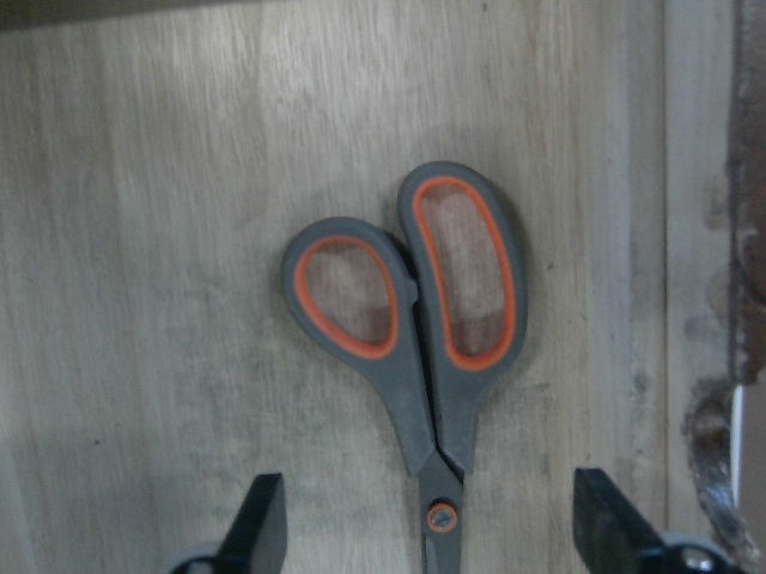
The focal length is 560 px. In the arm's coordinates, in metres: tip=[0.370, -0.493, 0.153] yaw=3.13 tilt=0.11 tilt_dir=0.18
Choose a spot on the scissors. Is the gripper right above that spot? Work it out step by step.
Scissors: pixel (425, 395)
Where the gripper would land: (430, 447)
Offset right in the image ≈ -0.001 m
Offset up in the image ≈ 0.019 m
Image right, in the arm's axes = (cos(yaw), sin(yaw)) = (cos(3.13), sin(3.13)) = (-1.000, 0.012)
Image up, in the arm's axes = (-sin(yaw), cos(yaw)) = (-0.012, -1.000)
Move = offset right × image right + offset up × image up = -0.001 × (-1.000, 0.012) + 0.019 × (-0.012, -1.000) = (0.001, -0.019) m
Goal = tip + move = (0.370, -0.493) + (0.001, -0.019) = (0.371, -0.512) m
Distance to move = √(0.001² + (-0.019)²) = 0.019 m
Lined up (within 0.02 m)? 0.019 < 0.02, so yes
